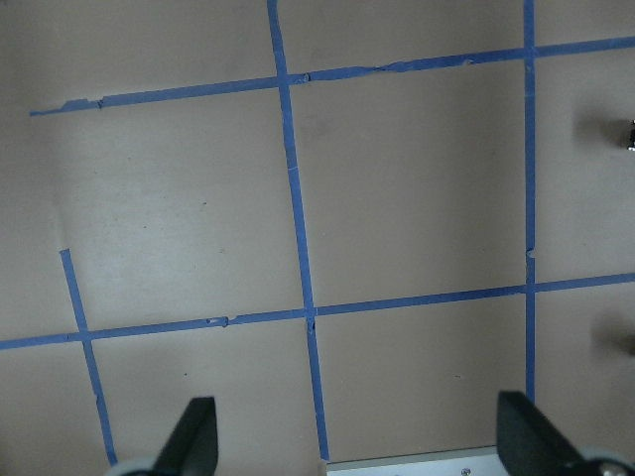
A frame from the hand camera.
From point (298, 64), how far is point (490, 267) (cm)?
28.7 cm.
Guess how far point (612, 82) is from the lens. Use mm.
449 mm.
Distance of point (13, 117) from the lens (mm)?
451 mm.
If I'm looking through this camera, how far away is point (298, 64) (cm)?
44.3 cm.
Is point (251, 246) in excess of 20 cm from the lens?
Yes.
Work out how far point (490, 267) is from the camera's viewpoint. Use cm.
49.2 cm.
